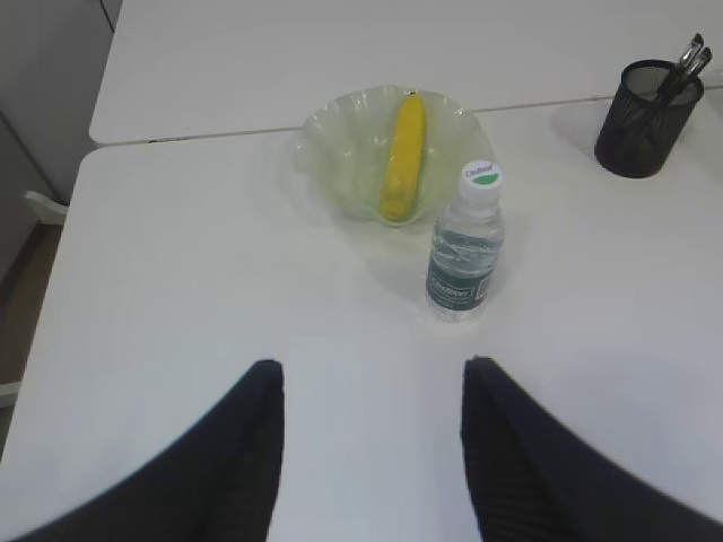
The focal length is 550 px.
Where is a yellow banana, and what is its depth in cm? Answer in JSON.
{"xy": [398, 198], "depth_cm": 54.1}
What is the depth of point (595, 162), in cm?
66.3
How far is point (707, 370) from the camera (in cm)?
49.8
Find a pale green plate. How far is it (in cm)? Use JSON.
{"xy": [345, 141], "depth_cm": 66.5}
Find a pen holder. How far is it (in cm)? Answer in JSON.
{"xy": [641, 129], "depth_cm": 60.1}
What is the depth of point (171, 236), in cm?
61.0
